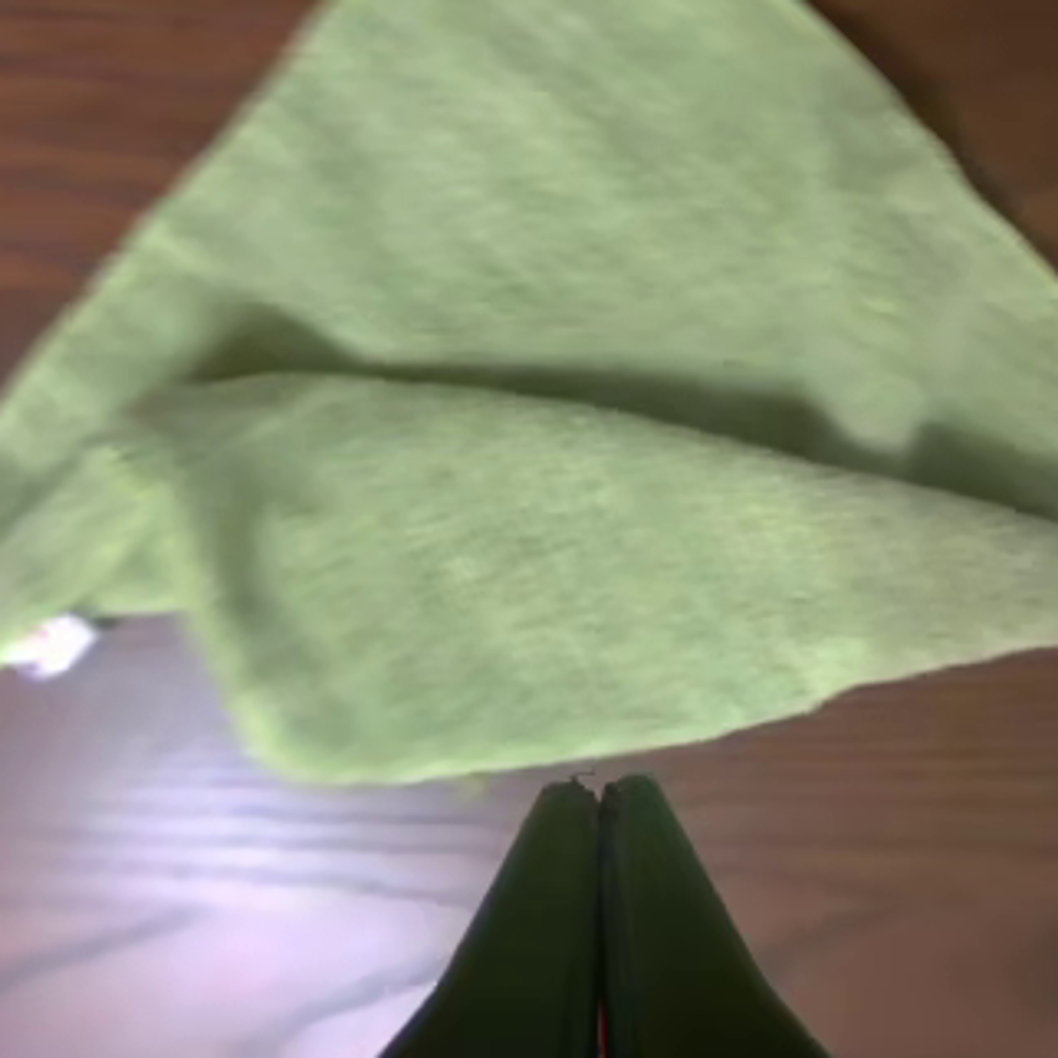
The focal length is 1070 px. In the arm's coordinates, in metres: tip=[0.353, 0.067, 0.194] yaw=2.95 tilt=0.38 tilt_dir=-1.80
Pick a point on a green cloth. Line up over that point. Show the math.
Green cloth: pixel (599, 425)
Where the gripper would land: (578, 568)
Error right in the image ≈ 0.005 m
Error up in the image ≈ 0.037 m
Image right, in the arm's axes = (cos(yaw), sin(yaw)) = (cos(2.95), sin(2.95)) = (-0.982, 0.190)
Image up, in the arm's axes = (-sin(yaw), cos(yaw)) = (-0.190, -0.982)
Move = error right * image right + error up * image up = 0.005 * (-0.982, 0.190) + 0.037 * (-0.190, -0.982) = (-0.012, -0.035) m
Goal = tip + move = (0.353, 0.067) + (-0.012, -0.035) = (0.341, 0.032) m
Distance to move = sqrt((-0.012)^2 + (-0.035)^2) = 0.037 m
Lined up already (within 0.02 m)? 0.037 >= 0.02, so no
